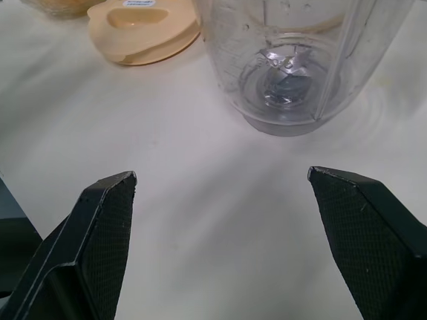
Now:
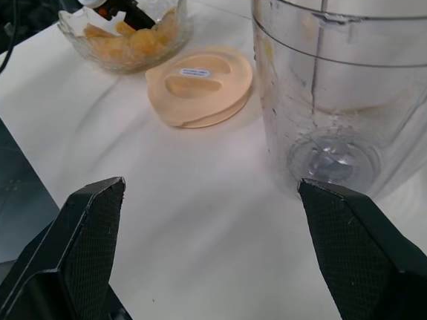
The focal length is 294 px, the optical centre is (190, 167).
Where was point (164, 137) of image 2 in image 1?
[108, 76]
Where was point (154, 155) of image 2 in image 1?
[96, 95]
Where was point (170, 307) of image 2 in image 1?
hidden
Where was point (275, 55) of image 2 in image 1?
out of view
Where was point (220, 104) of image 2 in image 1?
[168, 33]
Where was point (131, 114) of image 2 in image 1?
[74, 57]
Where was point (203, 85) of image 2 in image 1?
[150, 15]
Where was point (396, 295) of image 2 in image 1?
on the gripper
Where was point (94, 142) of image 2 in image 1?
[32, 89]
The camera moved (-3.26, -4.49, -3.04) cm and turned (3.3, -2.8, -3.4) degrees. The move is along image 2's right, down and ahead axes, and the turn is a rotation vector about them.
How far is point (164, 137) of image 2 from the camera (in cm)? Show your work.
In image 1: (108, 76)
Lens distortion: small
Without the rotation = (108, 76) rotated by (-3.3, 2.8, 3.4) degrees = (129, 91)
Shift in y = 91 - 137 = -46 px
Pixels from centre = 91 - 167 = -76 px
Depth = (focal length * move down - pixels from centre * move ahead) / shift = (294 * (-4.49) - (-76) * (-3.04)) / (-46) = (-1320.06 - 231.04) / (-46) = -1551.1 / (-46) = 33.7 cm
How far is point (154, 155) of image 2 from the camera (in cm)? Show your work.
In image 1: (96, 95)
Lens distortion: small
Without the rotation = (96, 95) rotated by (-3.3, 2.8, 3.4) degrees = (116, 109)
Shift in y = 109 - 155 = -46 px
Pixels from centre = 109 - 167 = -58 px
Depth = (focal length * move down - pixels from centre * move ahead) / shift = (294 * (-4.49) - (-58) * (-3.04)) / (-46) = (-1320.06 - 176.32) / (-46) = -1496.38 / (-46) = 32.5 cm
